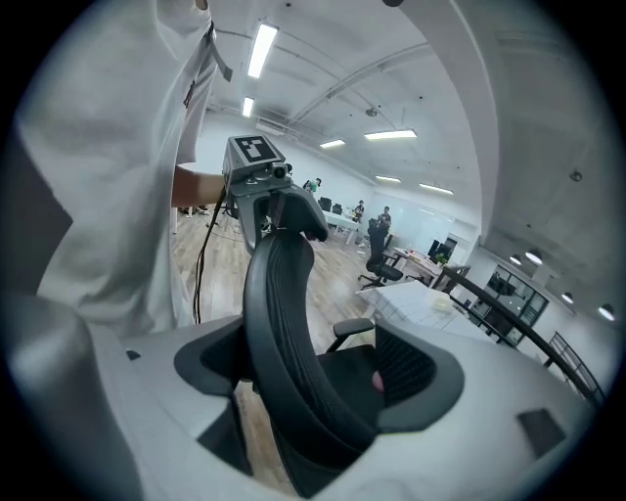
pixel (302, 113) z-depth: 3.37 metres.
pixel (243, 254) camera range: 2.19 metres.
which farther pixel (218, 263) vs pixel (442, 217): Pixel (442, 217).
